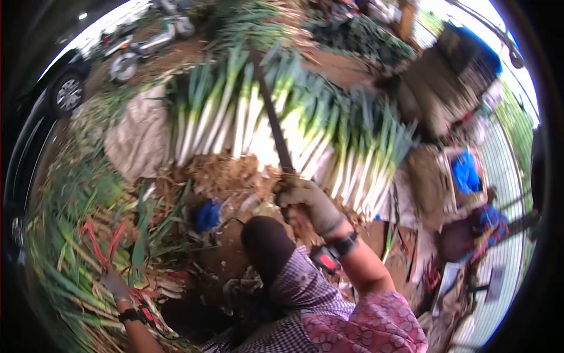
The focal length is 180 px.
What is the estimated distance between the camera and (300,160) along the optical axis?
0.922 m

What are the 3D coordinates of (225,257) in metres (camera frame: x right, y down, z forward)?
(-0.207, 0.406, 0.749)

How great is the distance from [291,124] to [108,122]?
4.770 feet

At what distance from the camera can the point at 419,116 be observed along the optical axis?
0.872 metres

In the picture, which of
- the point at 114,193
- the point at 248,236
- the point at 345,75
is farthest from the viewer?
the point at 345,75

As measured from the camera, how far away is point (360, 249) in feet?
0.928

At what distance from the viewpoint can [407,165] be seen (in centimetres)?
83.6

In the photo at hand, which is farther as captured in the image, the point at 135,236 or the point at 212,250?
the point at 212,250

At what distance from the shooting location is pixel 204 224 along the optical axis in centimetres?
76.9

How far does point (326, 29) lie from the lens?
1418mm

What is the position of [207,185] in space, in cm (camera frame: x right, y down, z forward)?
(-31.6, 8.1, 86.8)

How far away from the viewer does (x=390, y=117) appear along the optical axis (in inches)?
34.09

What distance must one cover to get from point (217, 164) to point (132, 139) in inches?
31.18

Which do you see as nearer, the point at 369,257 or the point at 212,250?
the point at 369,257

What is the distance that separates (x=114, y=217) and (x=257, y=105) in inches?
32.91

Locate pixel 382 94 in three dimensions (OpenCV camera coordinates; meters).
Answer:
(0.816, -0.547, 1.044)

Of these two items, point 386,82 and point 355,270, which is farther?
point 386,82

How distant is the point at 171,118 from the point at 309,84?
91.0 centimetres

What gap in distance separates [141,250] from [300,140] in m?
0.917

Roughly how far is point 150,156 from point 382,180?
4.435ft

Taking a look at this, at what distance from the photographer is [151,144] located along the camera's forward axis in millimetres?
980

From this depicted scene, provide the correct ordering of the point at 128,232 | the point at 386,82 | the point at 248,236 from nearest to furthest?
the point at 248,236 → the point at 128,232 → the point at 386,82

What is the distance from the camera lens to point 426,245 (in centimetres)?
66.9
